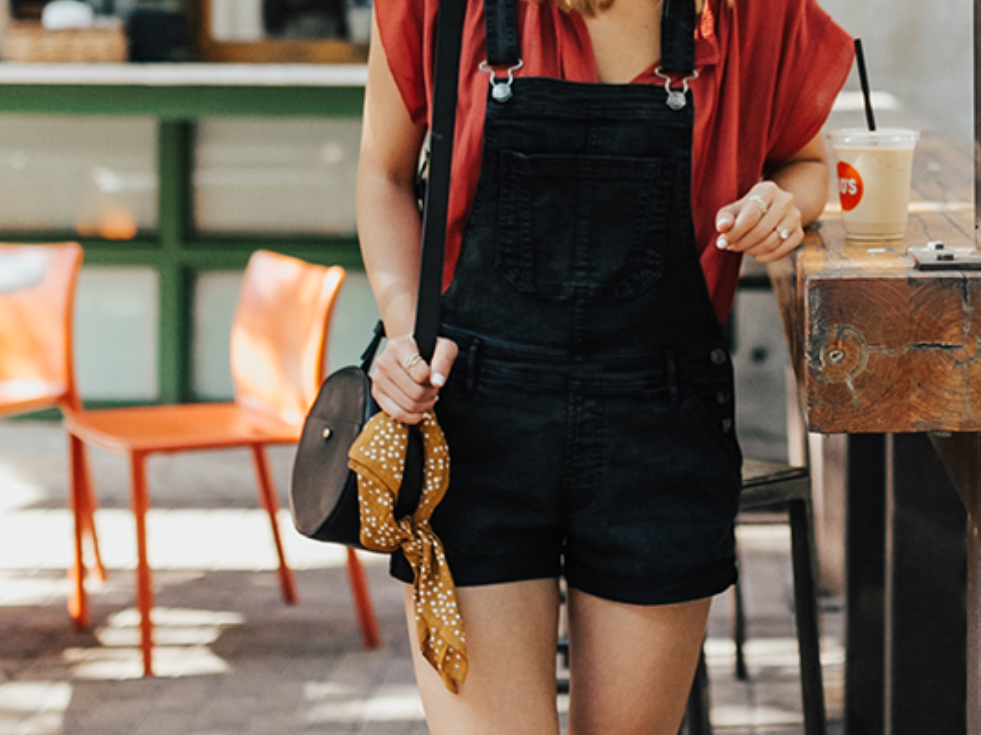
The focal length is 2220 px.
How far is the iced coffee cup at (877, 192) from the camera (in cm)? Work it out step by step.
Opposite edges: (882, 125), (882, 246)
Actual size ≈ 14.4 cm
Size in pixels = 246 - 125 = 121 px
Distance = focal length × actual size / size in pixels = 2220 × 14.4 / 121 = 264.2 cm
